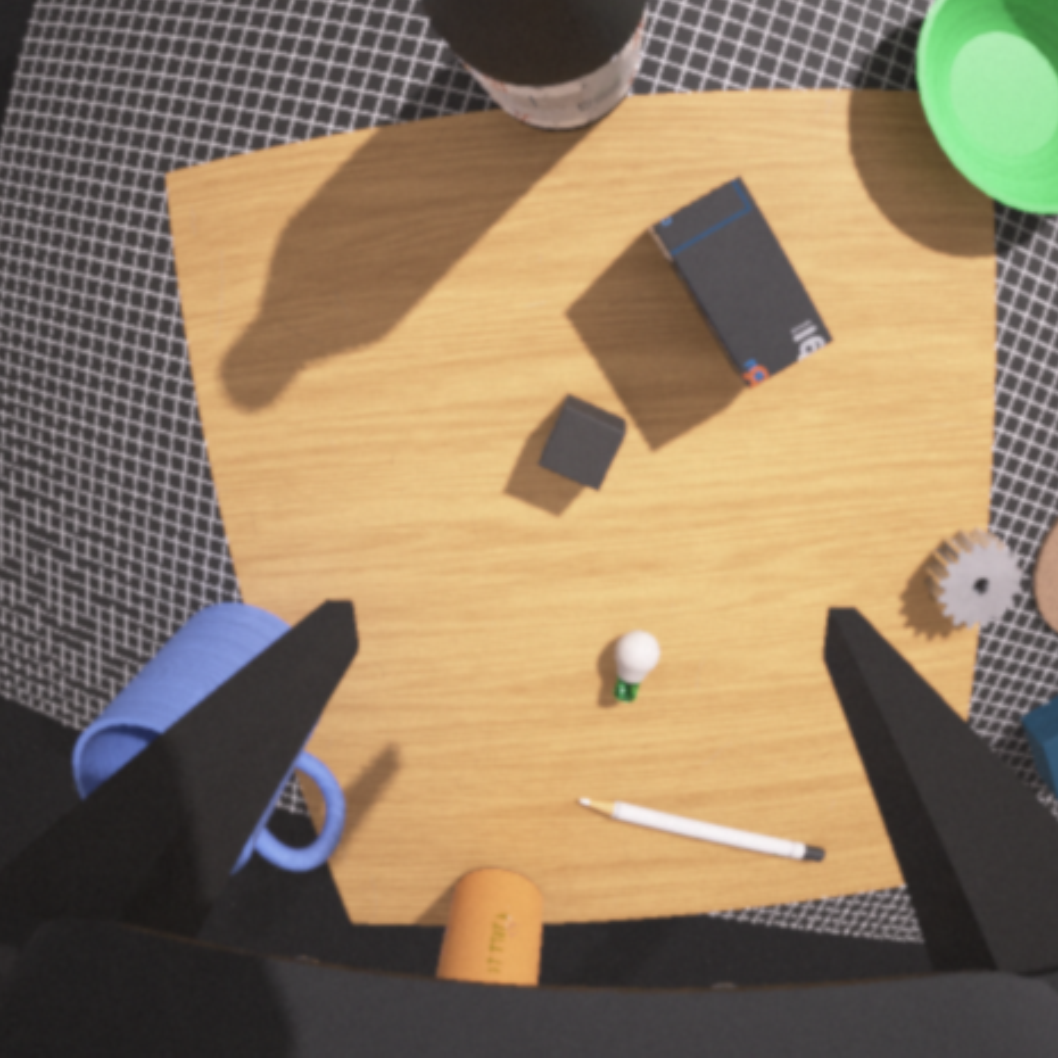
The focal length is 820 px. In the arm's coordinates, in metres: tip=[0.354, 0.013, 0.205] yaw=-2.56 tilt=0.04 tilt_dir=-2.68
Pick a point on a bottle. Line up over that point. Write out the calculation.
Bottle: pixel (544, 35)
Where the gripper would land: (599, 406)
Offset right in the picture ≈ -0.012 m
Offset up in the picture ≈ 0.126 m
Picture right, in the arm's axes = (cos(yaw), sin(yaw)) = (cos(-2.56), sin(-2.56)) = (-0.836, -0.549)
Picture up, in the arm's axes = (-sin(yaw), cos(yaw)) = (0.549, -0.836)
Move = offset right × picture right + offset up × picture up = -0.012 × (-0.836, -0.549) + 0.126 × (0.549, -0.836) = (0.079, -0.099) m
New position = tip + move = (0.354, 0.013) + (0.079, -0.099) = (0.433, -0.086) m
Distance to move = √(0.079² + (-0.099)²) = 0.127 m
Lined up to begin with (within 0.02 m)? 0.127 ≥ 0.02, so no
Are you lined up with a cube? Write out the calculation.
Cube: pixel (583, 442)
Where the gripper would land: (599, 406)
Offset right in the picture ≈ -0.006 m
Offset up in the picture ≈ -0.009 m
Picture right, in the arm's axes = (cos(yaw), sin(yaw)) = (cos(-2.56), sin(-2.56)) = (-0.836, -0.549)
Picture up, in the arm's axes = (-sin(yaw), cos(yaw)) = (0.549, -0.836)
Move = offset right × picture right + offset up × picture up = -0.006 × (-0.836, -0.549) + (-0.009) × (0.549, -0.836) = (0.000, 0.011) m
New position = tip + move = (0.354, 0.013) + (0.000, 0.011) = (0.354, 0.024) m
Distance to move = √(0.000² + 0.011²) = 0.011 m
Lined up (within 0.02 m)? 0.011 < 0.02, so yes
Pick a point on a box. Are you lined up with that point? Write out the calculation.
Box: pixel (740, 283)
Where the gripper would land: (599, 406)
Offset right in the picture ≈ 0.052 m
Offset up in the picture ≈ 0.057 m
Picture right, in the arm's axes = (cos(yaw), sin(yaw)) = (cos(-2.56), sin(-2.56)) = (-0.836, -0.549)
Picture up, in the arm's axes = (-sin(yaw), cos(yaw)) = (0.549, -0.836)
Move = offset right × picture right + offset up × picture up = 0.052 × (-0.836, -0.549) + 0.057 × (0.549, -0.836) = (-0.012, -0.076) m
New position = tip + move = (0.354, 0.013) + (-0.012, -0.076) = (0.342, -0.063) m
Distance to move = √((-0.012)² + (-0.076)²) = 0.077 m
Lined up (within 0.02 m)? 0.077 ≥ 0.02, so no
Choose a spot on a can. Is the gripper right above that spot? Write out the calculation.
Can: pixel (492, 929)
Where the gripper would land: (599, 406)
Offset right in the picture ≈ -0.059 m
Offset up in the picture ≈ -0.262 m
Picture right, in the arm's axes = (cos(yaw), sin(yaw)) = (cos(-2.56), sin(-2.56)) = (-0.836, -0.549)
Picture up, in the arm's axes = (-sin(yaw), cos(yaw)) = (0.549, -0.836)
Move = offset right × picture right + offset up × picture up = -0.059 × (-0.836, -0.549) + (-0.262) × (0.549, -0.836) = (-0.095, 0.251) m
New position = tip + move = (0.354, 0.013) + (-0.095, 0.251) = (0.259, 0.264) m
Distance to move = √((-0.095)² + 0.251²) = 0.268 m
Lined up (within 0.02 m)? 0.268 ≥ 0.02, so no
